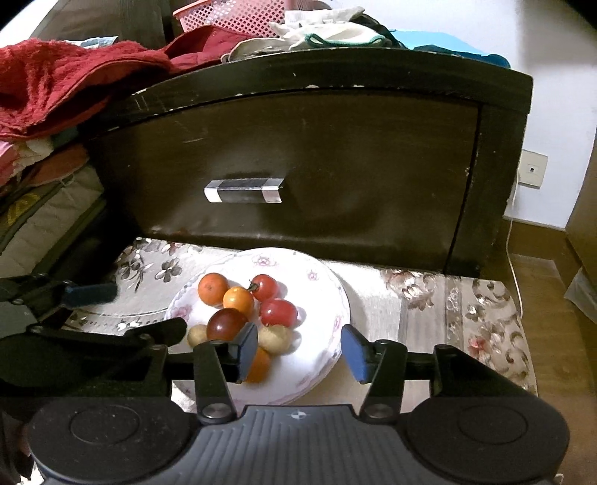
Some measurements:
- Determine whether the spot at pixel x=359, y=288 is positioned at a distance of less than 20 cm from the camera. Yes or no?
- no
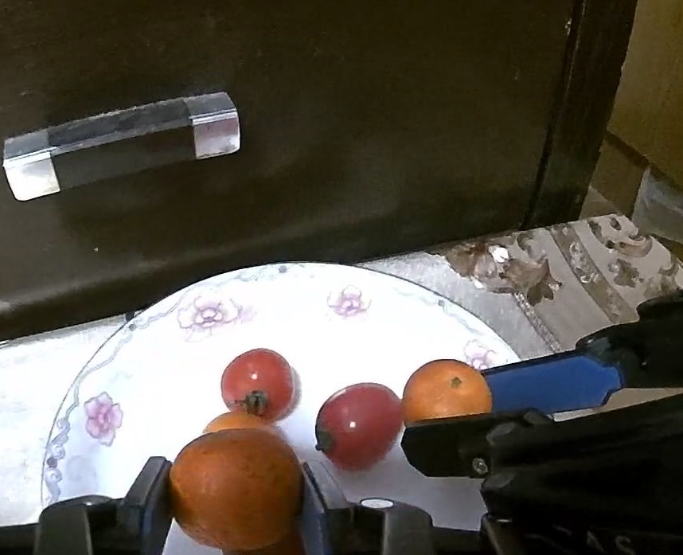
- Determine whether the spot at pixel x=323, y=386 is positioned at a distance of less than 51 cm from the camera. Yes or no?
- yes
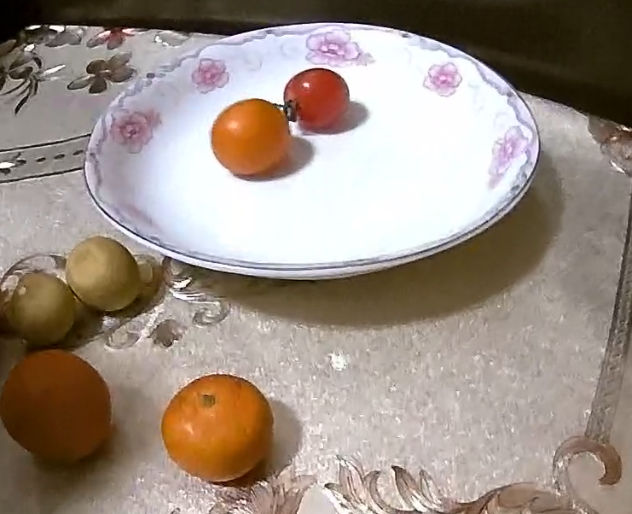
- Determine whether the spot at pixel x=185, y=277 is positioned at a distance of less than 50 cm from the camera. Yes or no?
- yes
